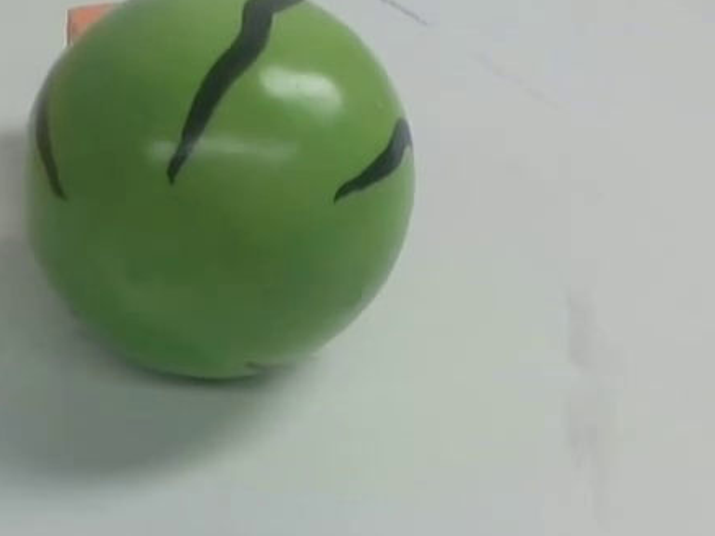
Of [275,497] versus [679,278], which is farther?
[679,278]

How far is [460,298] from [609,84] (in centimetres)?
10.2

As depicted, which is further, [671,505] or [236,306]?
[671,505]

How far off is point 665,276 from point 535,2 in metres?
0.12

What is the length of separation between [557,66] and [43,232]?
0.18 metres

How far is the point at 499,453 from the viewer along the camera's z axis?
0.29 metres

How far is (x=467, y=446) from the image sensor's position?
29.4 cm

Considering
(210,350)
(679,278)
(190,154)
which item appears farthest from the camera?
(679,278)

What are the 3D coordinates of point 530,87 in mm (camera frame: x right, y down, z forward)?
(44, -47, 398)

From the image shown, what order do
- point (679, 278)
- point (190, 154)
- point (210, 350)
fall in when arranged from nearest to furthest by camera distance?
point (190, 154)
point (210, 350)
point (679, 278)

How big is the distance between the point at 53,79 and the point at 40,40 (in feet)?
0.40

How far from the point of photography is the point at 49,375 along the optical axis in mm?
292

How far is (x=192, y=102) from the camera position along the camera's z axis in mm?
252

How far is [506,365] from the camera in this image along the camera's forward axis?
1.031ft

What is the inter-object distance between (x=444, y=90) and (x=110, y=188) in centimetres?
15.6

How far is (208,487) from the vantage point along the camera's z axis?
276mm

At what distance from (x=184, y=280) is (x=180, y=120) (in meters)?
0.03

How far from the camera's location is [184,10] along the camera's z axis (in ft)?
0.86

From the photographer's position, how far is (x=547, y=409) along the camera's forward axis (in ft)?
1.00

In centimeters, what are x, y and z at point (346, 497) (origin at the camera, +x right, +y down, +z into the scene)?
(-0.2, 4.3, 27.9)

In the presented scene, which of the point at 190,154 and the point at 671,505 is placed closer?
the point at 190,154

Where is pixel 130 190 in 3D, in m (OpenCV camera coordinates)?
(-0.039, -0.013, 0.252)

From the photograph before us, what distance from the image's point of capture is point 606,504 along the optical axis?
0.29 m
